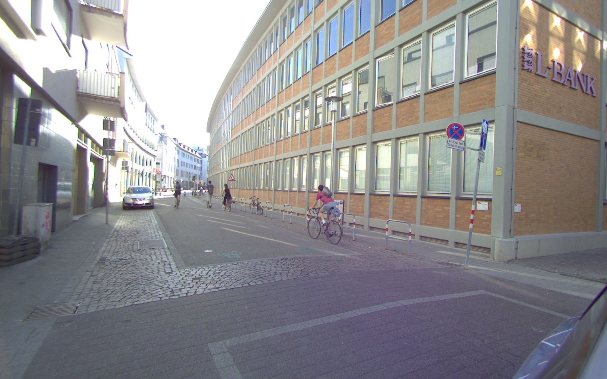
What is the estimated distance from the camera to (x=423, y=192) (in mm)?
10142

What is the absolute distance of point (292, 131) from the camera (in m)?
19.2

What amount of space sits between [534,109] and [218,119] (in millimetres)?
43797

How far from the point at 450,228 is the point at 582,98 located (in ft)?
18.8

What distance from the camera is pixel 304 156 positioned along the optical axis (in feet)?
58.7

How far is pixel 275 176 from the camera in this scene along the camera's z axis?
70.4ft

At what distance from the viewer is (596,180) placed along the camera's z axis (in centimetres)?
1010

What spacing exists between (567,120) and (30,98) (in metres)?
13.9

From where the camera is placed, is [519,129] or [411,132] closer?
[519,129]

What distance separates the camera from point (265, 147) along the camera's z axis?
23795 mm

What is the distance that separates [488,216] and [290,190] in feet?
40.1

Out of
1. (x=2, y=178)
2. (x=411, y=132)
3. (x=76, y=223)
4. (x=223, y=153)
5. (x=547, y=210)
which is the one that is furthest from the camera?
(x=223, y=153)

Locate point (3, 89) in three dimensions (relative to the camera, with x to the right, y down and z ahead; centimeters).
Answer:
(-565, -177, 599)

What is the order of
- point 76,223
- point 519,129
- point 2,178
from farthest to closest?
point 76,223
point 519,129
point 2,178

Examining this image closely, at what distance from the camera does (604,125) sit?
1026 centimetres

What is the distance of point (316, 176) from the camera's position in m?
16.6

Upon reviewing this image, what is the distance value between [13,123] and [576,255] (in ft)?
44.0

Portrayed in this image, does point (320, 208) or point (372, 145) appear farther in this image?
point (372, 145)

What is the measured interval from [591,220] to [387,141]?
6.77 metres

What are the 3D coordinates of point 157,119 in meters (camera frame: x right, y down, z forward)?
(-31.33, -14.19, 69.24)

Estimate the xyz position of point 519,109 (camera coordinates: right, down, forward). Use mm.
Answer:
(5589, -1878, 7964)

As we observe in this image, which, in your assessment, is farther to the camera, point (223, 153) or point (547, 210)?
point (223, 153)

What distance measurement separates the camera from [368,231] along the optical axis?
1183 centimetres
